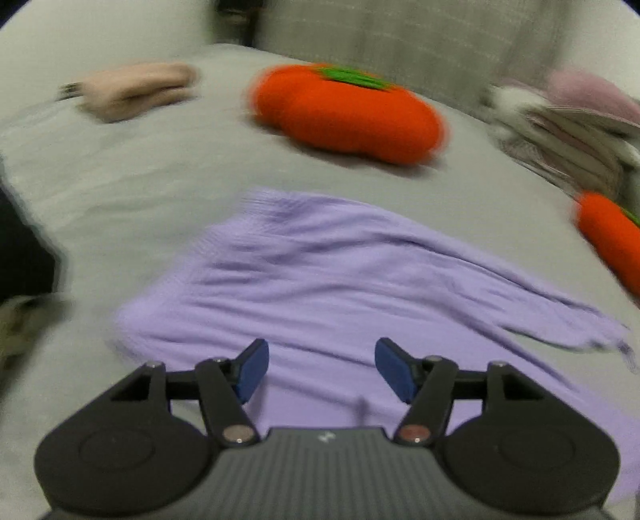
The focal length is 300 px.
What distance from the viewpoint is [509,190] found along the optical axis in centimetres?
56.1

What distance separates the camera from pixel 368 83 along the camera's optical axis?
0.46 metres

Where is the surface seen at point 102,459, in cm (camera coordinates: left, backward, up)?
(4.7, -4.0, -3.9)

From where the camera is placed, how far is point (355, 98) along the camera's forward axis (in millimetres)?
403

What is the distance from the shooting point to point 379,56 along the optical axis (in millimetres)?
1798

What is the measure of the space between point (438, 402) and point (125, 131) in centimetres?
56.4

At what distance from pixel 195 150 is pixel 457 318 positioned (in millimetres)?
390

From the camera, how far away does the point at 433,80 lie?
182.0 centimetres

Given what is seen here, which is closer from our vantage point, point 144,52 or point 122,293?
point 122,293

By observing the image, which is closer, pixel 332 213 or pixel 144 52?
pixel 332 213

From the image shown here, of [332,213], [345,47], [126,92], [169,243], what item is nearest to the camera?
[169,243]

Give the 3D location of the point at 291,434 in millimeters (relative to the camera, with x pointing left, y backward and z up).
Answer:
(8, -60, -36)

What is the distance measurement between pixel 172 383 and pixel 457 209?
43.3cm

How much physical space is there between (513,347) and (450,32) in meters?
2.37

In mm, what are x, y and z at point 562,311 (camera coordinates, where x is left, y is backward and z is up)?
(-321, -311, -50)

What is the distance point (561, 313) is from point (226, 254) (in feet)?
1.35

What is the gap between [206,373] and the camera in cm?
8.8

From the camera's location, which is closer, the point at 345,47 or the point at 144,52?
the point at 144,52

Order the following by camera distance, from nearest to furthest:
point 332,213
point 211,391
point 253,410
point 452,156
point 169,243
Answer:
1. point 211,391
2. point 253,410
3. point 169,243
4. point 332,213
5. point 452,156

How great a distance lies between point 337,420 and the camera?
0.571ft

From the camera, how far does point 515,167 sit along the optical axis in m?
0.73

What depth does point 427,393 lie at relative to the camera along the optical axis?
0.255ft
